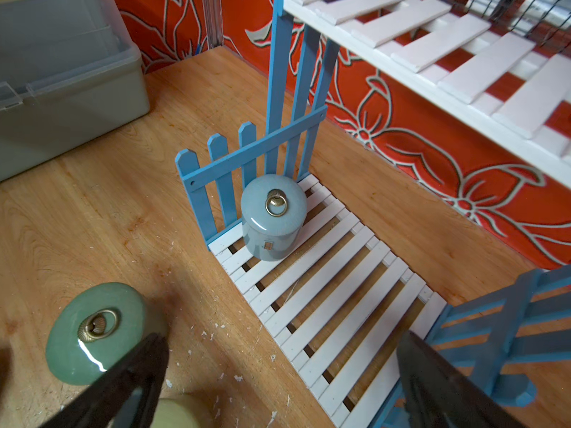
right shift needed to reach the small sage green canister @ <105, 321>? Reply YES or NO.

NO

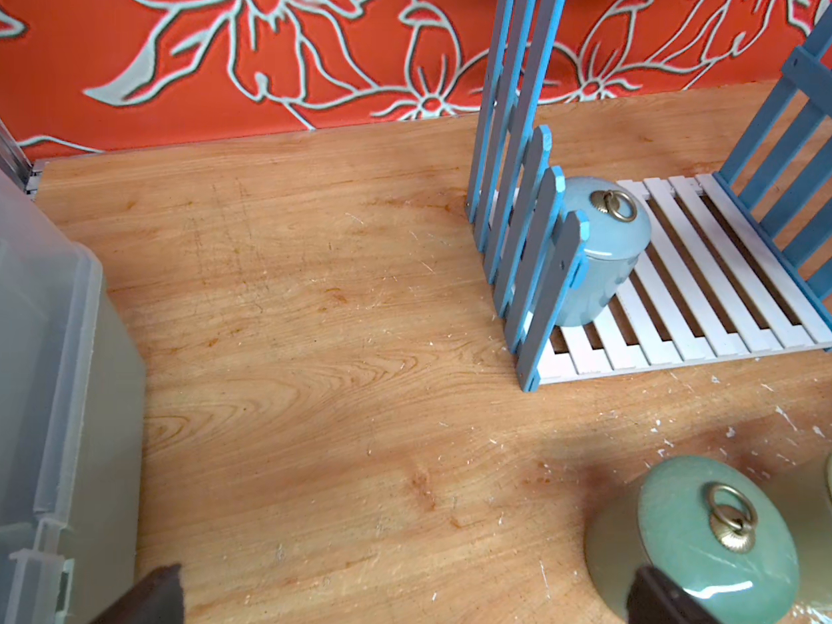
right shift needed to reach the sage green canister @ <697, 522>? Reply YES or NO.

YES

